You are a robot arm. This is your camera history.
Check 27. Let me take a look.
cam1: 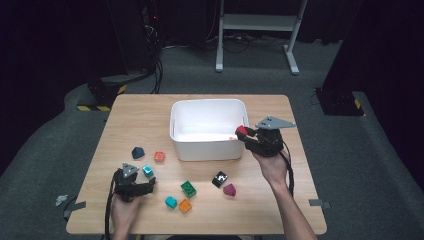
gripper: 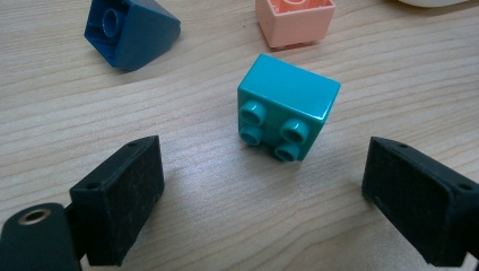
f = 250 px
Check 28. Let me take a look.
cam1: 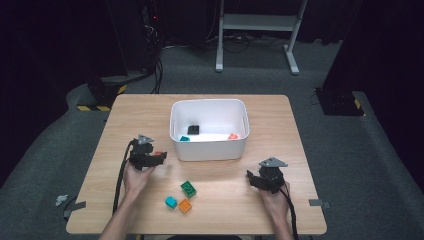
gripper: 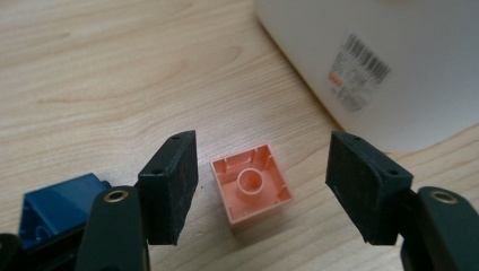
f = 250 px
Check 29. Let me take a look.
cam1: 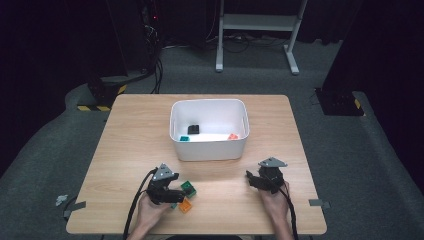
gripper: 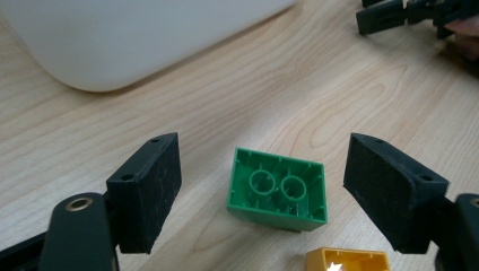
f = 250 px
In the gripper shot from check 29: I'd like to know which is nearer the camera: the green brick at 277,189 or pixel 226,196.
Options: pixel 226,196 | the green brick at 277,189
the green brick at 277,189

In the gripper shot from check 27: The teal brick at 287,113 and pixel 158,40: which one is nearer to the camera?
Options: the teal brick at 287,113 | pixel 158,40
the teal brick at 287,113

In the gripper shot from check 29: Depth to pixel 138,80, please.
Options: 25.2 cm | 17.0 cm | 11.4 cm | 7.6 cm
17.0 cm

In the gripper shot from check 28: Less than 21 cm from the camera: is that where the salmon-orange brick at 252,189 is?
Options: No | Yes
Yes

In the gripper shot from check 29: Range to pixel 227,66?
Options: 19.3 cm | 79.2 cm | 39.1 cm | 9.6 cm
19.3 cm

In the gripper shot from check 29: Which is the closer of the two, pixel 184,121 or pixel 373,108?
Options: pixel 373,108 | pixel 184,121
pixel 184,121

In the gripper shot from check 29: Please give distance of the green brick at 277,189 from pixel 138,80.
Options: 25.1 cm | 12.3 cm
12.3 cm

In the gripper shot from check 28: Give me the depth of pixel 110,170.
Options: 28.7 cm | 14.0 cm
14.0 cm

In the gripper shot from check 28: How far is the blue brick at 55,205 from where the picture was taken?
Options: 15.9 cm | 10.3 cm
10.3 cm

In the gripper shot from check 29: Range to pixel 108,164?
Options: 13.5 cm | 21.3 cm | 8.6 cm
13.5 cm

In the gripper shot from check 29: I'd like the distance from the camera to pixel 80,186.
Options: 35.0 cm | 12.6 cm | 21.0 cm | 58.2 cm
12.6 cm

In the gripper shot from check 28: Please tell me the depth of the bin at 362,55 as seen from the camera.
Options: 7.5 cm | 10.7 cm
10.7 cm

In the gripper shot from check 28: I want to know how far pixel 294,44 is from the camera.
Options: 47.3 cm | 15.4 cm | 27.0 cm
15.4 cm

